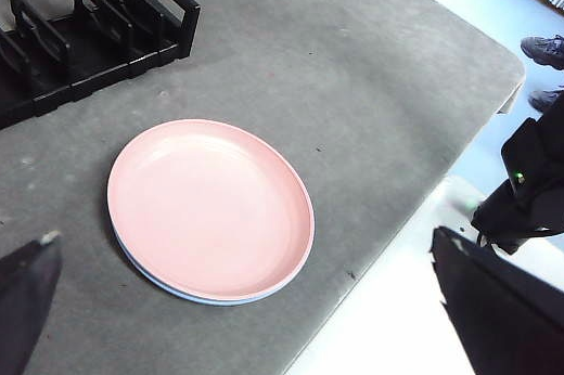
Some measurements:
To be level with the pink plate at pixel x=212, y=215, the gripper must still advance 32.2 centimetres.
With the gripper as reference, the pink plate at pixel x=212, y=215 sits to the left.
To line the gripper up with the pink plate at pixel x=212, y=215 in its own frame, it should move 3.7 centimetres left and 18.3 centimetres down.
